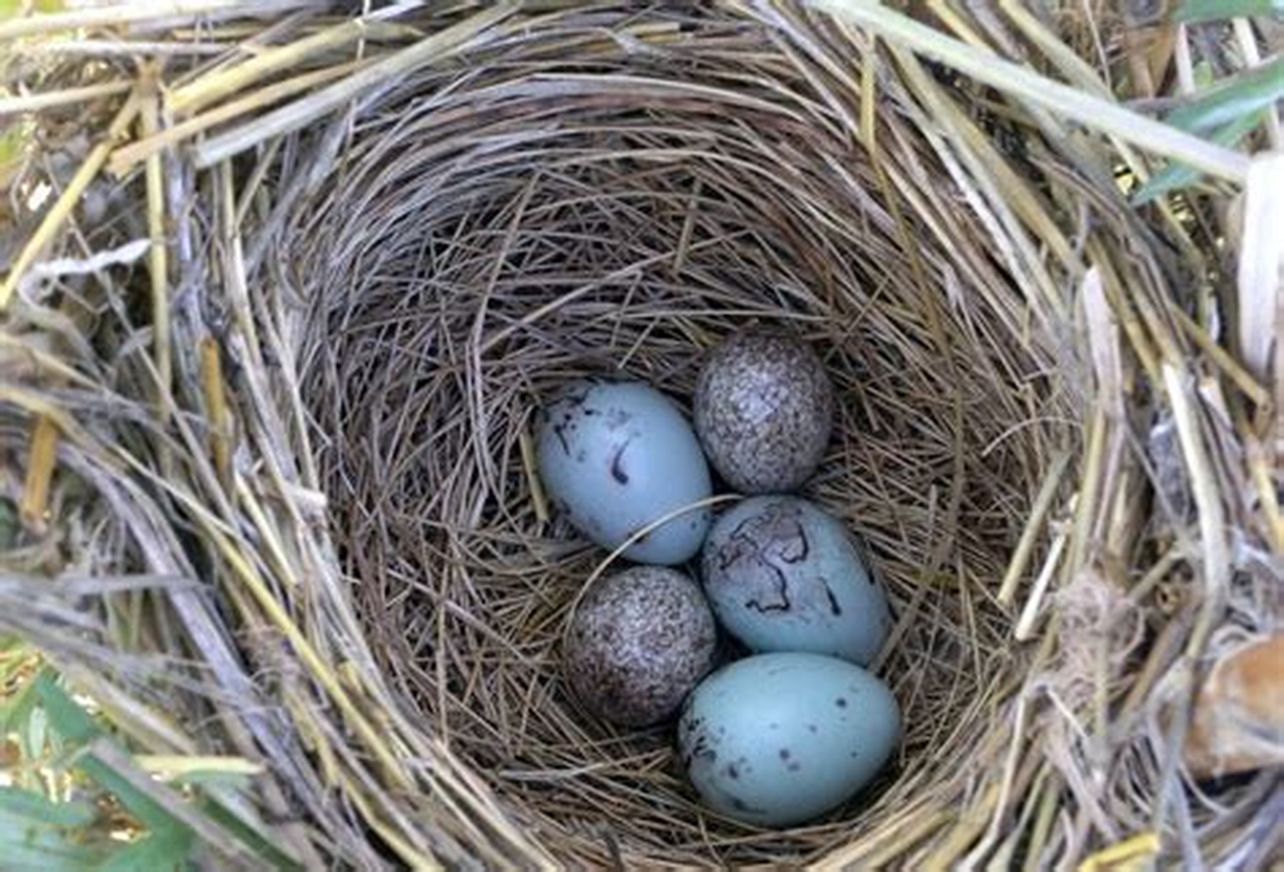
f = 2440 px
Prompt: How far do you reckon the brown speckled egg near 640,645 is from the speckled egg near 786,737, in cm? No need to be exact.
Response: Approximately 3 cm

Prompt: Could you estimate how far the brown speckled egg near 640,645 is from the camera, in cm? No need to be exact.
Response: Approximately 31 cm

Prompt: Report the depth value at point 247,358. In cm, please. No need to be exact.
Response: Approximately 26 cm

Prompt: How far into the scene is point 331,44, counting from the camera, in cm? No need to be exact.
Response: Approximately 27 cm

